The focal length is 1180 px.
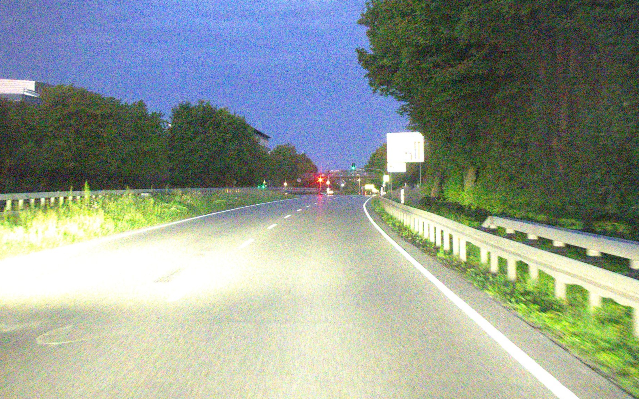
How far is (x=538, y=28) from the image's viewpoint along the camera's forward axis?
25.7 metres

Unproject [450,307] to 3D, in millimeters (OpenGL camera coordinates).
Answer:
(1568, -1285, -14087)

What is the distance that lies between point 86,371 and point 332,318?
4.26m

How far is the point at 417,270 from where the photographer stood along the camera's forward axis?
19596 millimetres

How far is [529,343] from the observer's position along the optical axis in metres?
11.0

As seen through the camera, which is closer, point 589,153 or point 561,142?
point 589,153

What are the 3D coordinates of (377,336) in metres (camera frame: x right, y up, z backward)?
(0.56, -1.31, -11.41)

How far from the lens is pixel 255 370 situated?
9409mm

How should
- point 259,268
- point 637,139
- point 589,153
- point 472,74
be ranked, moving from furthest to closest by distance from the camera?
1. point 472,74
2. point 589,153
3. point 259,268
4. point 637,139

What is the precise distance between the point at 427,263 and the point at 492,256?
5.78 ft

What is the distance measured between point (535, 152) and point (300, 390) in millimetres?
21800

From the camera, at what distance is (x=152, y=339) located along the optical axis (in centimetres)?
1112

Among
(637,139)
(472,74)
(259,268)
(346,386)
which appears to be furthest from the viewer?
(472,74)

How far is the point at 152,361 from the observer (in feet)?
32.3

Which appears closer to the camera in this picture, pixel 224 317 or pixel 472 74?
pixel 224 317

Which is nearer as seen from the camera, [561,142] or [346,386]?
[346,386]

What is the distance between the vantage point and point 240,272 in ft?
63.0

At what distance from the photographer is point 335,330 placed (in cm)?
1183

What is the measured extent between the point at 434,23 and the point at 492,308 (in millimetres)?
16250

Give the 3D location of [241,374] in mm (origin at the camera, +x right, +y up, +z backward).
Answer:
(-609, -1364, -9260)

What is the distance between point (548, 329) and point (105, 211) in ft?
91.0

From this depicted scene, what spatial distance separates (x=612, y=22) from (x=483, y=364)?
11362mm

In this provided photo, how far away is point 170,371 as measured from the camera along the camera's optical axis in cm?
931
